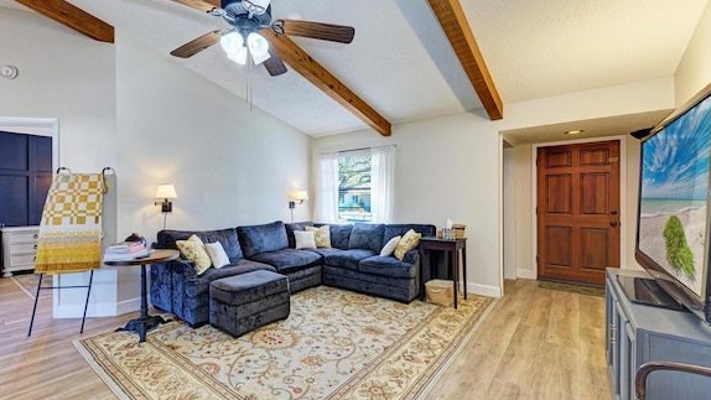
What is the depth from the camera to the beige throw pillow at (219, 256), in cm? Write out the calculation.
Edge pixels: (211, 242), (222, 267)
Actual size across the line of sight ≈ 31.3 cm
Size in pixels = √((222 - 211)² + (267 - 242)²) = 27 px
Focal length ≈ 320 px
Distance from the camera = focal length · actual size / size in pixels = 320 · 31.3 / 27 = 371.0 cm
